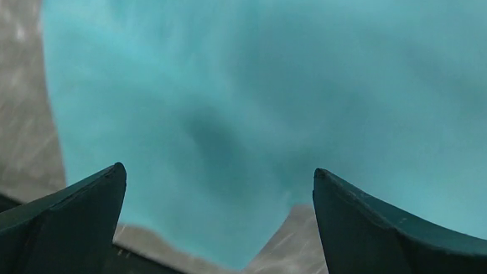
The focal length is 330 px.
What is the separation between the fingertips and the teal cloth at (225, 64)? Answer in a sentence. Distance is 6.6 centimetres.
